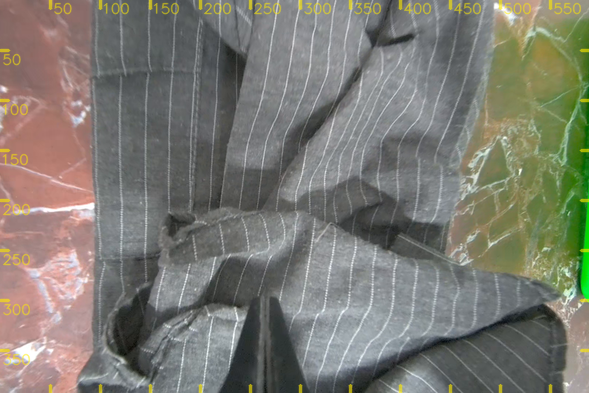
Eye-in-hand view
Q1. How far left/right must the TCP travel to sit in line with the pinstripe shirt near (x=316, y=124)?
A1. Right: 3.2 cm.

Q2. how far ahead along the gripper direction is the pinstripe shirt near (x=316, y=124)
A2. 8.4 cm.

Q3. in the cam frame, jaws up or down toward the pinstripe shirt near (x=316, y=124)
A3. Up.

